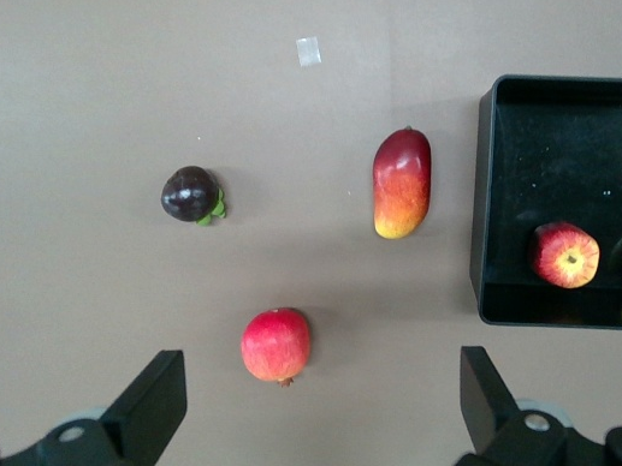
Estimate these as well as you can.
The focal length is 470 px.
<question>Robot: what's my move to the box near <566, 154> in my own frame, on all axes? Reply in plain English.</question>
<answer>The TCP reaches the box near <566, 154> after a tool-frame translation of 0.248 m to the right, 0.063 m up and 0.369 m forward.</answer>
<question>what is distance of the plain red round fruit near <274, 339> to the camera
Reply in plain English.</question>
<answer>By my estimate, the plain red round fruit near <274, 339> is 0.505 m from the camera.</answer>
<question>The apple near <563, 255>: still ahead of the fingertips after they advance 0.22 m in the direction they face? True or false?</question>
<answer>true</answer>
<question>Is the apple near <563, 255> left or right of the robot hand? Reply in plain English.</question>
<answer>For alignment with the apple near <563, 255>, the direction of travel is right.</answer>
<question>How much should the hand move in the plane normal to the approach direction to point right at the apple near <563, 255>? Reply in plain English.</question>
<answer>In gripper coordinates, pointing the fingers straight at the apple near <563, 255> calls for a shift of 0.223 m to the right and 0.039 m down.</answer>
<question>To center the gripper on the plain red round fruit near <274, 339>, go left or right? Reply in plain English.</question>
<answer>Relative to my fingers, the plain red round fruit near <274, 339> is on my left.</answer>
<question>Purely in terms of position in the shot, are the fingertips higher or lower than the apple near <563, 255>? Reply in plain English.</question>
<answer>The fingertips are lower in the shot.</answer>
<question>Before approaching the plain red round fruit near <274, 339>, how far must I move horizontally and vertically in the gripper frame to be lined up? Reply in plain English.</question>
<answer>To line the gripper up with the plain red round fruit near <274, 339> in its own frame, it should move 0.077 m to the left and 0.137 m down.</answer>
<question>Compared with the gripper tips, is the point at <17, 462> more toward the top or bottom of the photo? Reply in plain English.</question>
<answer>The point at <17, 462> is nearer the bottom of the photo than the gripper tips.</answer>
